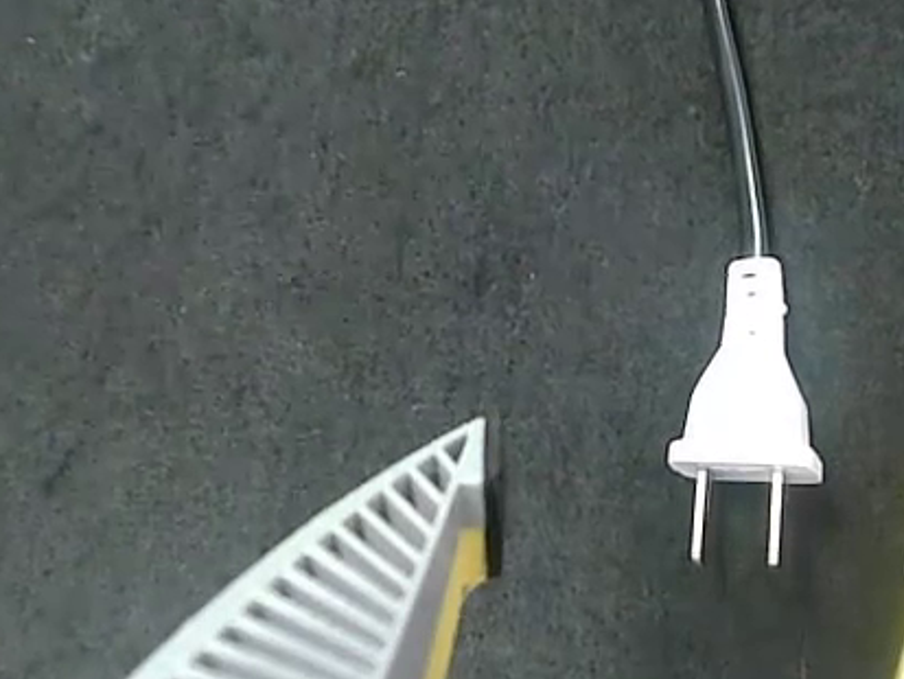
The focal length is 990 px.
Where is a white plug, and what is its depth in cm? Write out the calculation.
Pixel: (749, 412)
Edges: (685, 427), (803, 402)
Size in pixels = √((803 − 685)² + (427 − 402)²) = 121 px
Physical size ≈ 2.0 cm
Depth = focal length × physical size / size in pixels = 990 × 2.0 / 121 = 16.4 cm
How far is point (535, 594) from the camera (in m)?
0.17
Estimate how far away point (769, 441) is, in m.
0.16
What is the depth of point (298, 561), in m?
0.10
